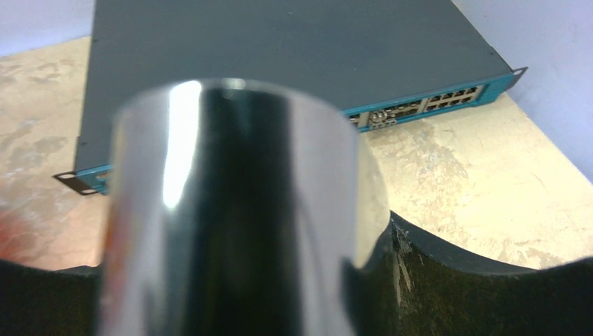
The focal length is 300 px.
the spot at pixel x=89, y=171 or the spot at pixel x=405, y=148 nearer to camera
the spot at pixel x=89, y=171
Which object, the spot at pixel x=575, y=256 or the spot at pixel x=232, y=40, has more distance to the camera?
the spot at pixel x=232, y=40
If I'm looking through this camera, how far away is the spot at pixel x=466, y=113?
34.4 centimetres
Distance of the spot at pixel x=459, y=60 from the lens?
32.4 centimetres
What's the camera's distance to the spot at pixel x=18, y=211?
29.9 centimetres
